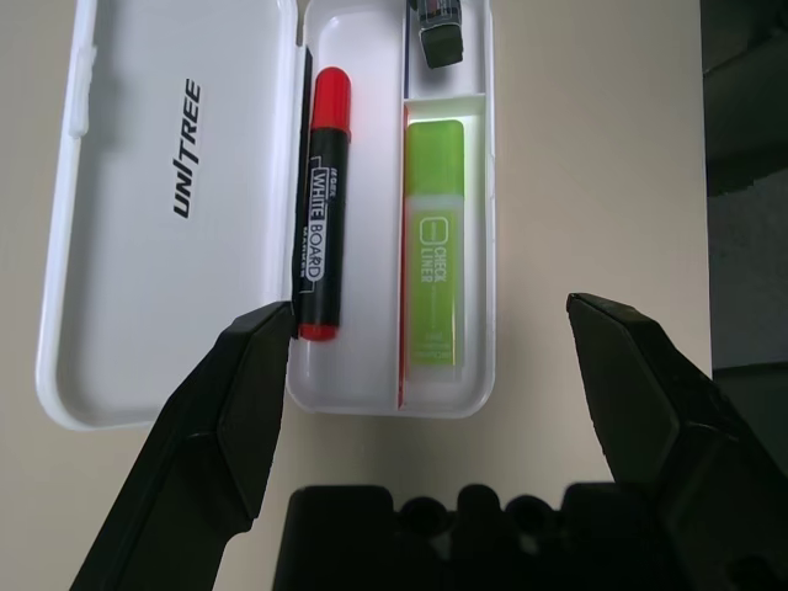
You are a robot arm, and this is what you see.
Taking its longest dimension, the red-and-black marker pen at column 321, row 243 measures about 12cm.
